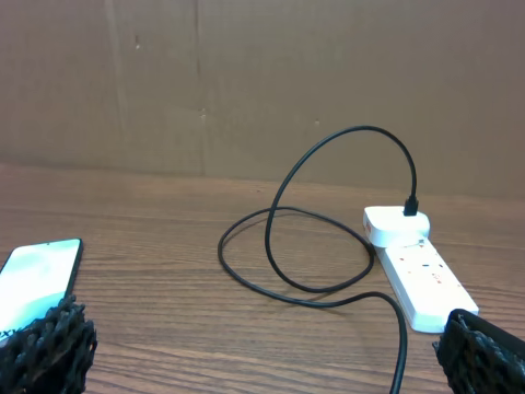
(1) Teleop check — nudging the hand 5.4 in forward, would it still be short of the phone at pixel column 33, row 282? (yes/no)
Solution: Yes.
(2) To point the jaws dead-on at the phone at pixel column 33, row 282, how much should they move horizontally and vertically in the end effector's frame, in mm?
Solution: 247 mm left; 160 mm down.
